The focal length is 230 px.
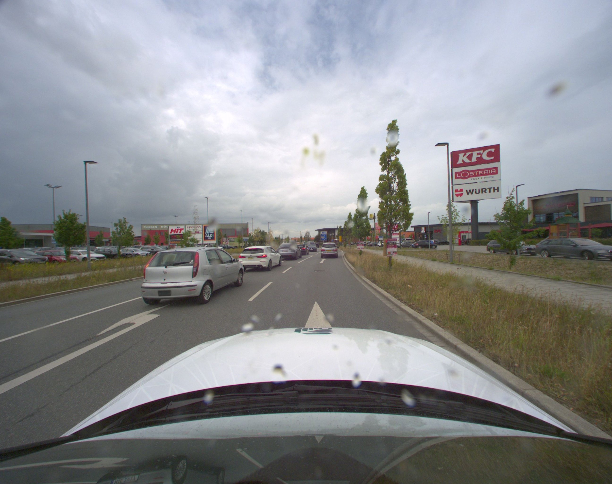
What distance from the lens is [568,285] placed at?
21.8 feet

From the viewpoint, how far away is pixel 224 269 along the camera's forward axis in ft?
23.0

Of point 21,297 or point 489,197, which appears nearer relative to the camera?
point 21,297

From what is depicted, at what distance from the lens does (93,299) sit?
7245 mm

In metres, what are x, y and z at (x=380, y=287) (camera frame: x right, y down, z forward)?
(2.29, 1.49, 7.47)

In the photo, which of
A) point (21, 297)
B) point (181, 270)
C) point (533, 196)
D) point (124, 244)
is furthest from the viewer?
point (533, 196)

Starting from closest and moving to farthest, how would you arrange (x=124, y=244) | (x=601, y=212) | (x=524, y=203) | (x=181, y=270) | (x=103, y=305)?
(x=181, y=270), (x=103, y=305), (x=524, y=203), (x=124, y=244), (x=601, y=212)

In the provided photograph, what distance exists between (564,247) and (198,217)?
35150mm

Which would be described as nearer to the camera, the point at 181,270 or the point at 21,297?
the point at 181,270

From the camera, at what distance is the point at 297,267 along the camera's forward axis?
48.4 ft

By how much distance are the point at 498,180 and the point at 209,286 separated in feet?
185

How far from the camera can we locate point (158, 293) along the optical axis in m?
5.67

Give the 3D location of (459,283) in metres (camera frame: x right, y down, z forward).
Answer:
(4.70, 1.31, 7.20)

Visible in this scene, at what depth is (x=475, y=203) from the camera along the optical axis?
154 ft

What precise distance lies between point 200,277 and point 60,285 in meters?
7.46

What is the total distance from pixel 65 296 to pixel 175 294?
19.1 feet

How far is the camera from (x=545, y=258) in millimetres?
17123

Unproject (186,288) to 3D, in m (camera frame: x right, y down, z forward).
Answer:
(-2.98, 1.14, 5.53)

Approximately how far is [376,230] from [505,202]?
4273 cm

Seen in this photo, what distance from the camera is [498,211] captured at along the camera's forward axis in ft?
48.9

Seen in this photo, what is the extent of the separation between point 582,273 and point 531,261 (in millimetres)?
4069

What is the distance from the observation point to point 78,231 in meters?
20.9

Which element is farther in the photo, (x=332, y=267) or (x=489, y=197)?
(x=489, y=197)
